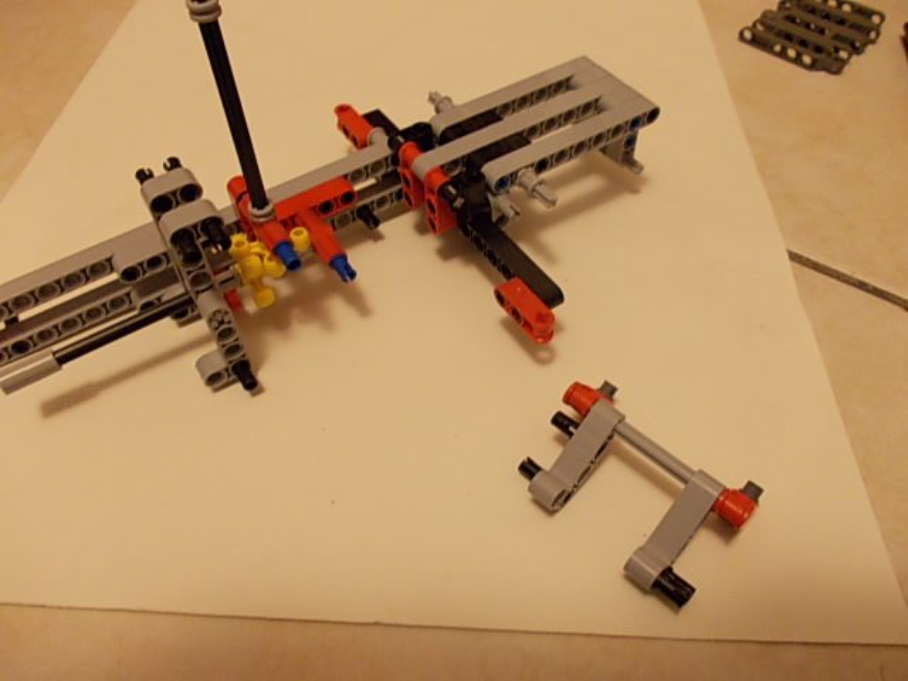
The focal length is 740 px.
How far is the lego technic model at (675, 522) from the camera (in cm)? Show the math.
Edge pixels: (561, 400), (744, 526)
Physical size: about 6.1 cm
Size in the image = sqrt((744 - 561)^2 + (526 - 400)^2) = 222 px
Depth = focal length * physical size / size in the image = 740 * 6.1 / 222 = 20.3 cm
